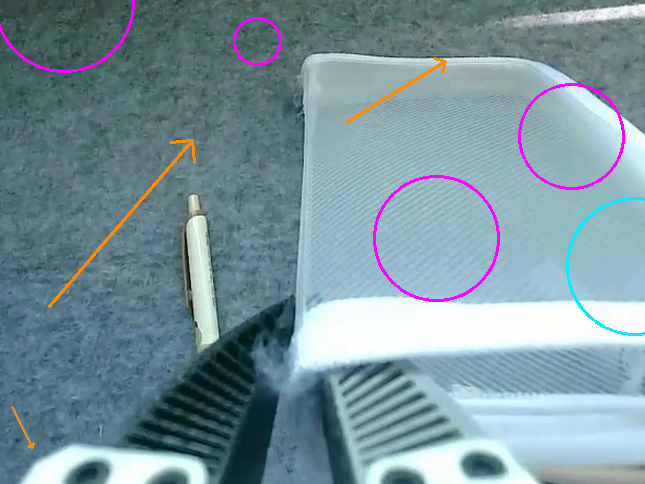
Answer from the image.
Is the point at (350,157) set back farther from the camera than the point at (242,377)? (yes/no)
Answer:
yes
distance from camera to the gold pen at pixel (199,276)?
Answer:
Depth: 23.1 cm.
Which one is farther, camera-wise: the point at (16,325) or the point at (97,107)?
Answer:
Looks like the point at (97,107).
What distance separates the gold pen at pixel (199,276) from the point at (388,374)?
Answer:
Best guess: 14.8 cm.
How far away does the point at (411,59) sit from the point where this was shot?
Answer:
That's 26.8 cm.
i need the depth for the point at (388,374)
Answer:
Close to 10.1 cm.
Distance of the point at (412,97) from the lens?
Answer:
25.9 cm.
